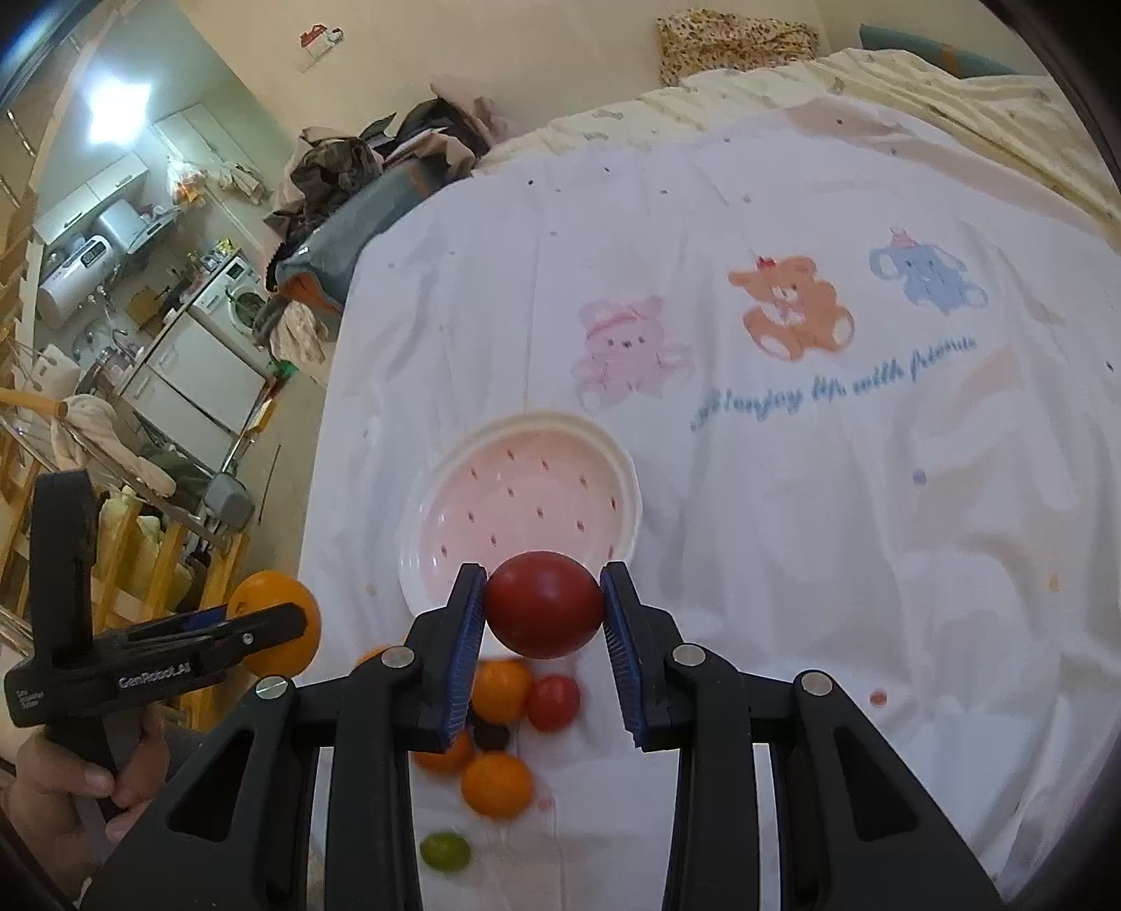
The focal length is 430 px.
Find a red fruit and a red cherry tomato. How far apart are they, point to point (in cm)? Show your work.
Red fruit: at (543, 605), depth ~ 10.5 cm
Red cherry tomato: at (554, 697), depth ~ 22.7 cm
Offset in the image plane ~ 10.0 cm
Depth offset = 22.7 - 10.5 = 12.2 cm
Total distance = sqrt(offset in the image plane**2 + depth offset**2) = sqrt(10.0**2 + 12.2**2) = 15.8 cm
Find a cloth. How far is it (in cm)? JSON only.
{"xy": [877, 472], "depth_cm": 21.5}
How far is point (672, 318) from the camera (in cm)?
37.6
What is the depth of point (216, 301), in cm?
194.9
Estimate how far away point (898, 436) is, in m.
0.217
